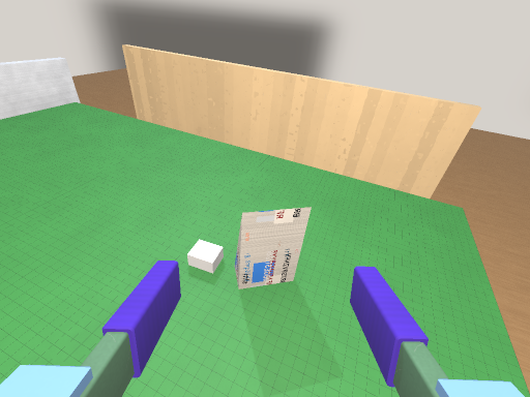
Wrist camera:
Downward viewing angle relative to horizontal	36°
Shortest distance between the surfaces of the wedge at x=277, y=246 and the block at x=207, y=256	18 mm
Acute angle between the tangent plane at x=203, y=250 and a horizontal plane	0°
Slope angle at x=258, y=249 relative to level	90°
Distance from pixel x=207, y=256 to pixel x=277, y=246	85 mm
